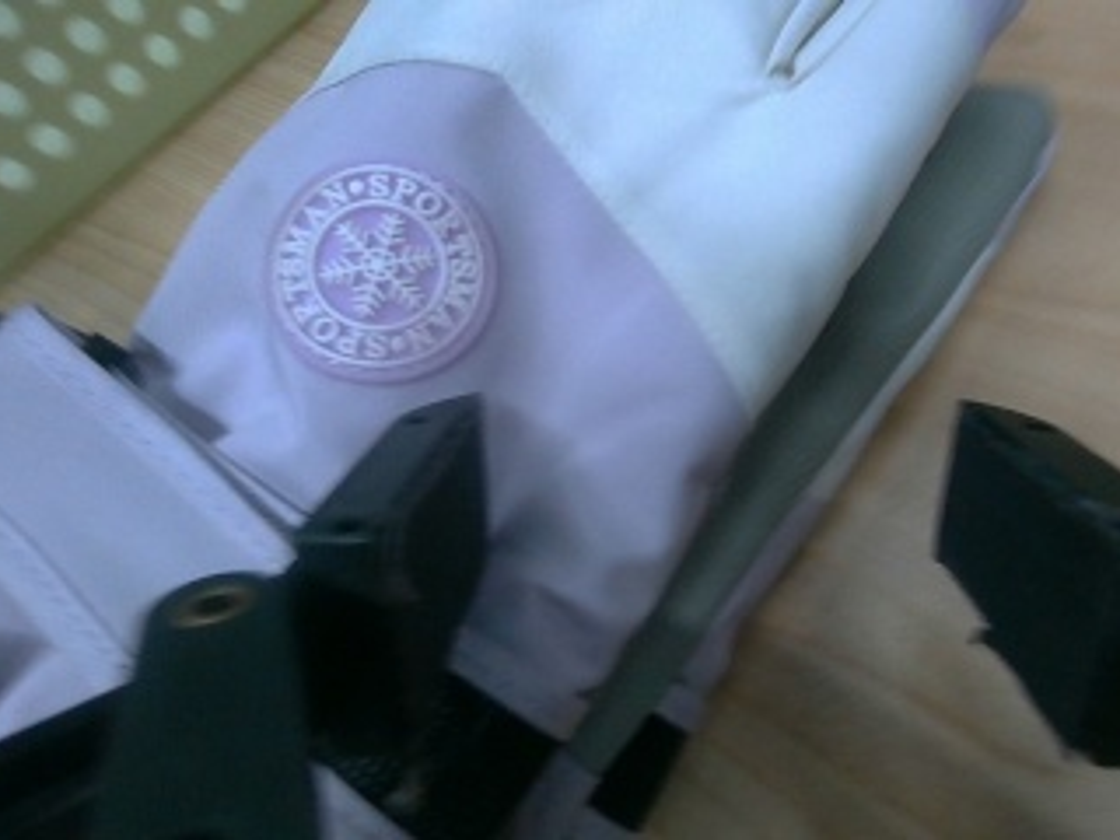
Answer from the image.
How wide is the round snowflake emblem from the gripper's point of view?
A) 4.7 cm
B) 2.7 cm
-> B)
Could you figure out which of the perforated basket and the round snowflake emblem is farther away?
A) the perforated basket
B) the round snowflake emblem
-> A)
